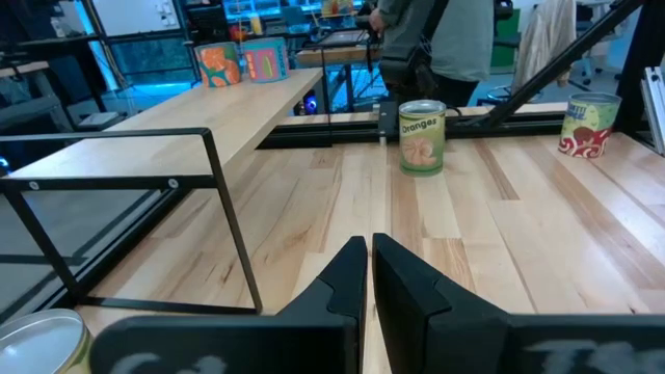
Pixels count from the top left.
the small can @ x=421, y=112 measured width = 0.06 m
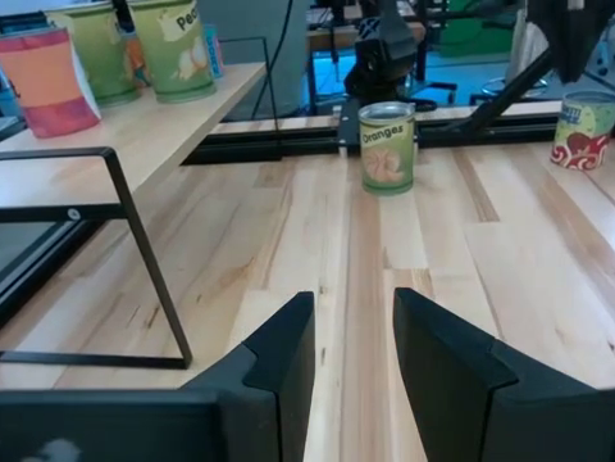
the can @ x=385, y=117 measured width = 0.06 m
